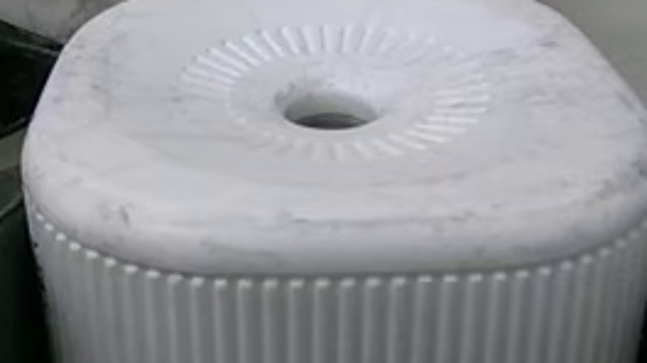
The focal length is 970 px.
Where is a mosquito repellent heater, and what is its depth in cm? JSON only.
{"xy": [339, 234], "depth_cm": 6.8}
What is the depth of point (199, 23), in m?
0.104
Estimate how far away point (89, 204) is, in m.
0.072
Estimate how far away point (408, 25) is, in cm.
10.4
